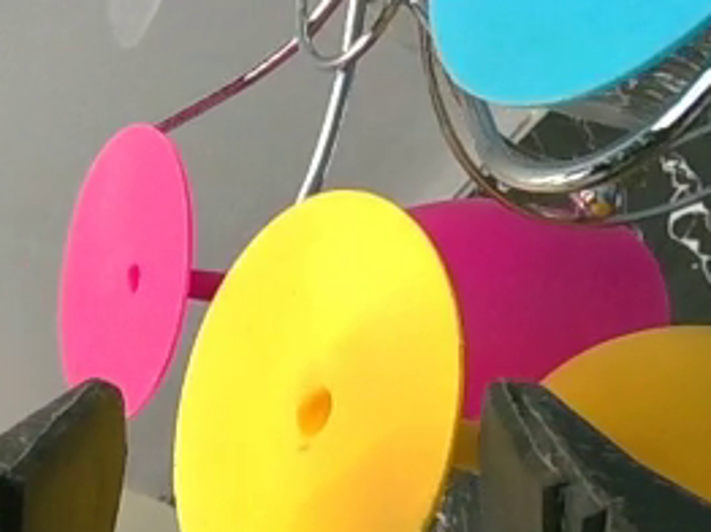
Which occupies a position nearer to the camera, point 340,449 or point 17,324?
point 340,449

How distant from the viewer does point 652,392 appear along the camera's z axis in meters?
0.222

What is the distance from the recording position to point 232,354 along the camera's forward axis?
0.199 metres

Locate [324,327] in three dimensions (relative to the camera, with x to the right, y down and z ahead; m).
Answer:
(-0.005, 0.010, 0.182)

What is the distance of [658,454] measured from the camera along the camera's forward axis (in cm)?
21.0

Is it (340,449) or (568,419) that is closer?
(568,419)

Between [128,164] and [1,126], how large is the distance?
45.1 cm

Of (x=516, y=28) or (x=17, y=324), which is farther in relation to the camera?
(x=17, y=324)

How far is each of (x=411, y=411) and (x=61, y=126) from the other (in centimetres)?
57.9

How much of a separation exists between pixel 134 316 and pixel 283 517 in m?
0.102

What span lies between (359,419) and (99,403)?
51 mm

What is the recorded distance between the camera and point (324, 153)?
0.744 feet

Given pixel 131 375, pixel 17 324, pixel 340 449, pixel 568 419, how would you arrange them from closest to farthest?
pixel 568 419 < pixel 340 449 < pixel 131 375 < pixel 17 324

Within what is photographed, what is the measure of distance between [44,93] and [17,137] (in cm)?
4.3

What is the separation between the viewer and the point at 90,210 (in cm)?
28.8

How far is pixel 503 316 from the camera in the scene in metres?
0.300

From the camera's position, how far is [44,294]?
824mm

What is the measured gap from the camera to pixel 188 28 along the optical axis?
2.108 feet

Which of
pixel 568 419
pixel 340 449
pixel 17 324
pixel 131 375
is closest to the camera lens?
pixel 568 419

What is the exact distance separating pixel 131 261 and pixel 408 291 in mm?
124

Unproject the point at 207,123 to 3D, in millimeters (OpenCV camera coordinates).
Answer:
(-97, -94, 704)

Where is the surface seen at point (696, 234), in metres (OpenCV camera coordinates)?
(0.177, -0.016, 0.554)

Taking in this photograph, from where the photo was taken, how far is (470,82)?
0.140 metres
